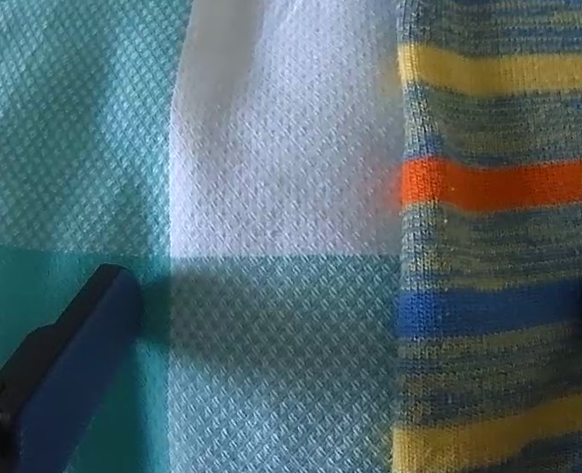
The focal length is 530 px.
Depth to pixel (217, 336), please. I need it in mm. A rough figure will do. Use a full sentence. Relative to the camera, pixel (217, 336) sits at a depth of 111 millimetres.
Give me the depth of pixel (46, 51). I need it in mm. A rough figure will do. Use a full sentence. Pixel (46, 51) is at a depth of 134 millimetres.
Depth estimate for pixel (1, 66), please. I need it in mm. A rough figure will do. Use a full sentence. The depth of pixel (1, 66) is 135 millimetres.
What's the range from the camera to pixel (397, 90), in mm? A rough figure will do. Use a full sentence. The distance between the lens and pixel (397, 90) is 117 millimetres.
